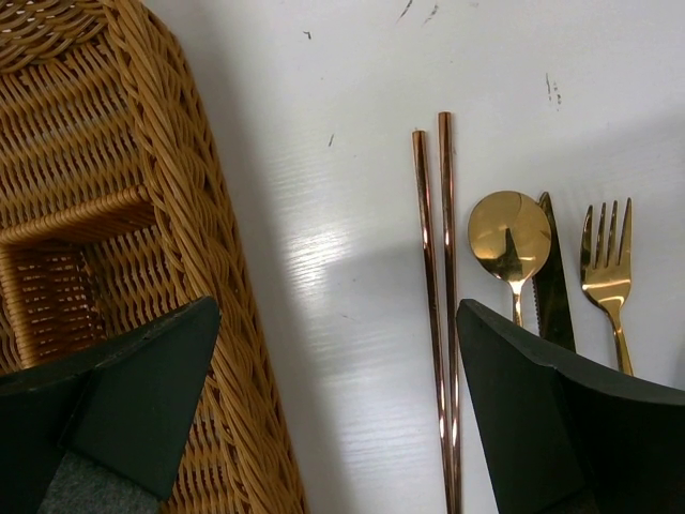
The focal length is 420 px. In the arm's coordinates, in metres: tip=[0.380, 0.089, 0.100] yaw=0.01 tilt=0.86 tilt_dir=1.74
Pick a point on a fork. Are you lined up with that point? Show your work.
Fork: pixel (605, 270)
Going straight down, the gripper lands at: (371, 285)
Error right in the picture ~ 0.119 m
Error up in the picture ~ 0.010 m
Picture right, in the arm's axes = (cos(yaw), sin(yaw)) = (cos(0.01), sin(0.01)) = (1.000, 0.010)
Picture up, in the arm's axes = (-sin(yaw), cos(yaw)) = (-0.010, 1.000)
Move = error right * picture right + error up * picture up = 0.119 * (1.000, 0.010) + 0.010 * (-0.010, 1.000) = (0.119, 0.011) m
New position = tip + move = (0.380, 0.089) + (0.119, 0.011) = (0.499, 0.100) m
Length of the move = sqrt(0.119**2 + 0.011**2) = 0.120 m
Lined up (within 0.02 m)? 0.120 >= 0.02, so no
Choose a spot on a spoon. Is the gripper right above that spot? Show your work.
Spoon: pixel (510, 232)
Going straight down, the gripper lands at: (371, 285)
Error right in the picture ~ 0.072 m
Error up in the picture ~ 0.028 m
Picture right, in the arm's axes = (cos(yaw), sin(yaw)) = (cos(0.01), sin(0.01)) = (1.000, 0.010)
Picture up, in the arm's axes = (-sin(yaw), cos(yaw)) = (-0.010, 1.000)
Move = error right * picture right + error up * picture up = 0.072 * (1.000, 0.010) + 0.028 * (-0.010, 1.000) = (0.072, 0.029) m
New position = tip + move = (0.380, 0.089) + (0.072, 0.029) = (0.452, 0.118) m
Length of the move = sqrt(0.072**2 + 0.029**2) = 0.078 m
Lined up (within 0.02 m)? 0.078 >= 0.02, so no
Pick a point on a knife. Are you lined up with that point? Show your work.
Knife: pixel (552, 310)
Going straight down, the gripper lands at: (371, 285)
Error right in the picture ~ 0.095 m
Error up in the picture ~ -0.012 m
Picture right, in the arm's axes = (cos(yaw), sin(yaw)) = (cos(0.01), sin(0.01)) = (1.000, 0.010)
Picture up, in the arm's axes = (-sin(yaw), cos(yaw)) = (-0.010, 1.000)
Move = error right * picture right + error up * picture up = 0.095 * (1.000, 0.010) + (-0.012) * (-0.010, 1.000) = (0.095, -0.011) m
New position = tip + move = (0.380, 0.089) + (0.095, -0.011) = (0.475, 0.078) m
Length of the move = sqrt(0.095**2 + (-0.011)**2) = 0.096 m
Lined up (within 0.02 m)? 0.096 >= 0.02, so no
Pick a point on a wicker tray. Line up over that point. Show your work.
Wicker tray: pixel (120, 230)
Going straight down, the gripper lands at: (371, 285)
Error right in the picture ~ -0.139 m
Error up in the picture ~ 0.030 m
Picture right, in the arm's axes = (cos(yaw), sin(yaw)) = (cos(0.01), sin(0.01)) = (1.000, 0.010)
Picture up, in the arm's axes = (-sin(yaw), cos(yaw)) = (-0.010, 1.000)
Move = error right * picture right + error up * picture up = -0.139 * (1.000, 0.010) + 0.030 * (-0.010, 1.000) = (-0.139, 0.029) m
New position = tip + move = (0.380, 0.089) + (-0.139, 0.029) = (0.241, 0.118) m
Length of the move = sqrt((-0.139)**2 + 0.029**2) = 0.142 m
Lined up before moving (within 0.02 m)? 0.142 >= 0.02, so no
